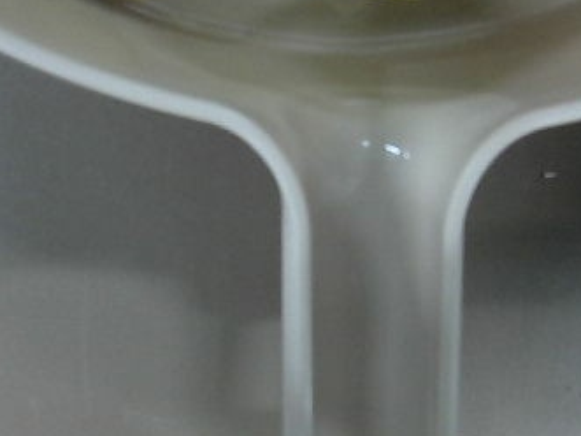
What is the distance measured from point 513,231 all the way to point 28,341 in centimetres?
13.1

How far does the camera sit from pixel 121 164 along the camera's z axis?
20.6cm

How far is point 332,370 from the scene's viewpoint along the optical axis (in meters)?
0.149

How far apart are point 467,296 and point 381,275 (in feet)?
0.243

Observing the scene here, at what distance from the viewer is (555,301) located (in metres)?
0.216

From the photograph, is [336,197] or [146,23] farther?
[146,23]

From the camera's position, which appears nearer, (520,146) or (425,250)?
(425,250)

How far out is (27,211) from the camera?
0.686 feet

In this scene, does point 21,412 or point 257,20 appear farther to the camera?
point 21,412

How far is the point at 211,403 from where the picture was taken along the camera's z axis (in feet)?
0.737

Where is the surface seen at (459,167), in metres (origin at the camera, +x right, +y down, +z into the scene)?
(0.028, -0.008, 0.135)

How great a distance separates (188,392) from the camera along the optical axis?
224 millimetres

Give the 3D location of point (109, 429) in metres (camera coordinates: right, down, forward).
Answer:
(-0.051, 0.059, 0.227)

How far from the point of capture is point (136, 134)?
0.204 m

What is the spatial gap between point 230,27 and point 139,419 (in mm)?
110

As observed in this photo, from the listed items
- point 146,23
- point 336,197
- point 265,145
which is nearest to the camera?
point 265,145

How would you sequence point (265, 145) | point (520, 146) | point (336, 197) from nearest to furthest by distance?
point (265, 145) < point (336, 197) < point (520, 146)

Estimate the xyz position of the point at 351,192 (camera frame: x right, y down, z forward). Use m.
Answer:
(0.011, -0.005, 0.150)

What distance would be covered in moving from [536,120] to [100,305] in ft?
0.425

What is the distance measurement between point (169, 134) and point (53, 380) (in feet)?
0.249

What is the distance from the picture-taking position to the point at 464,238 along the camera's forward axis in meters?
0.212

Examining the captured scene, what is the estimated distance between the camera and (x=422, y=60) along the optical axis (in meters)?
0.179

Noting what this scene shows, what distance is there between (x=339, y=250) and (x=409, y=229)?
0.013m
